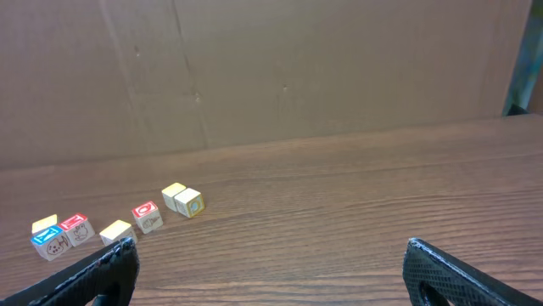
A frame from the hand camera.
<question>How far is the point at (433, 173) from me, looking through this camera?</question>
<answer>The point at (433, 173) sits about 44.0 centimetres away.</answer>
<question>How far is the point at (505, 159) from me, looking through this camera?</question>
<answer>The point at (505, 159) sits about 45.1 centimetres away.</answer>
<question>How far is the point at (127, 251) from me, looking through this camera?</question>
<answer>The point at (127, 251) sits about 8.8 centimetres away.</answer>
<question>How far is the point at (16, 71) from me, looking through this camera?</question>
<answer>The point at (16, 71) sits about 58.7 centimetres away.</answer>
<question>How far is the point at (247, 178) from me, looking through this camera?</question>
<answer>The point at (247, 178) sits about 50.3 centimetres away.</answer>
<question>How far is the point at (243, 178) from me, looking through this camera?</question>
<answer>The point at (243, 178) sits about 50.2 centimetres away.</answer>
